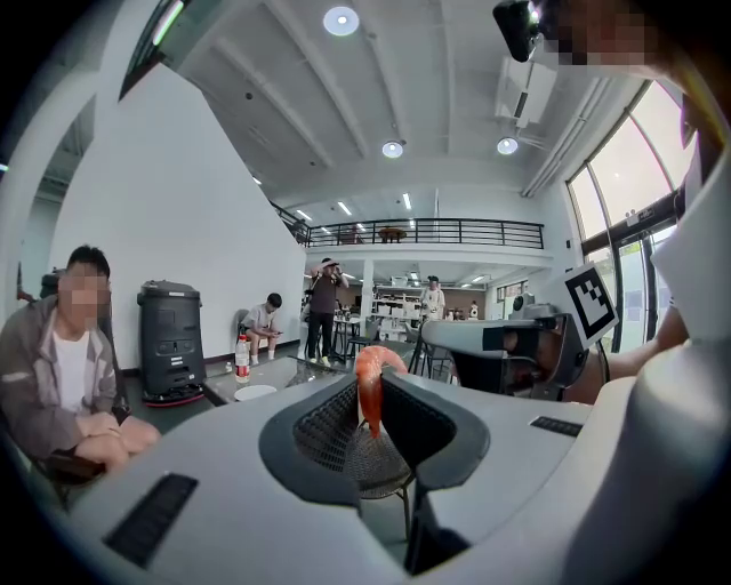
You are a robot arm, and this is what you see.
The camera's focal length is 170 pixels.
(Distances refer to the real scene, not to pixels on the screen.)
distance between the point at (271, 346) and the point at (265, 243): 1.65 m.
which nearer the point at (283, 243) or the point at (271, 346): The point at (271, 346).
estimated depth of the point at (432, 203): 5.68 m.
the point at (322, 163) z distance from camera: 5.00 m.
